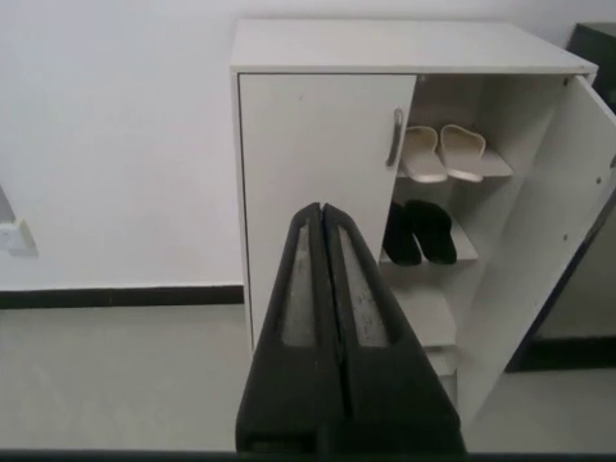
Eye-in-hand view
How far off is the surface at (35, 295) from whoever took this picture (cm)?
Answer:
116.6
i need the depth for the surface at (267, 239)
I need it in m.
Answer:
0.746
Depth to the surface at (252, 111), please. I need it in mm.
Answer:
594
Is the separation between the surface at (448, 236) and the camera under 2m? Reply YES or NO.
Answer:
YES
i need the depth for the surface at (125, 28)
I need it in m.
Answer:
0.790
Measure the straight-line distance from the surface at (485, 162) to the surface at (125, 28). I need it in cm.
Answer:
75.3
